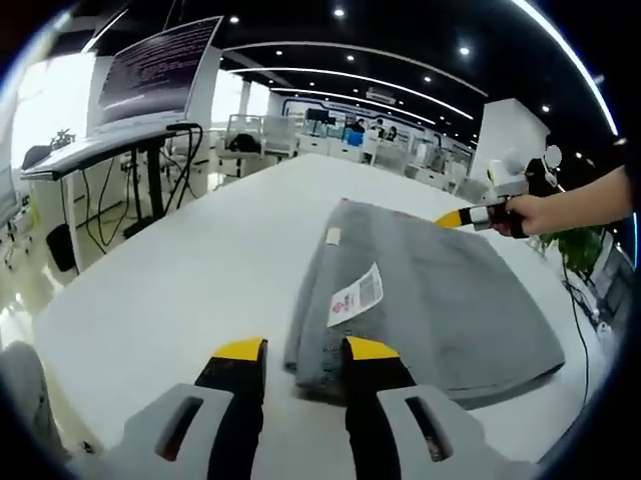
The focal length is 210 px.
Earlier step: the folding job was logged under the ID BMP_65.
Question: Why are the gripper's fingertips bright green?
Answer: The gripper's fingertips are yellow, not green.

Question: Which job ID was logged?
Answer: The ID was BMP_65.

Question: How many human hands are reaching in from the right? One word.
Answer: One

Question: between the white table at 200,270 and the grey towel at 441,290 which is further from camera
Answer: the grey towel

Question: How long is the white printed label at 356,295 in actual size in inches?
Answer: roughly 1.9 in

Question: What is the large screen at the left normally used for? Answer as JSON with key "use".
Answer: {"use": "displaying text and images from a computer"}

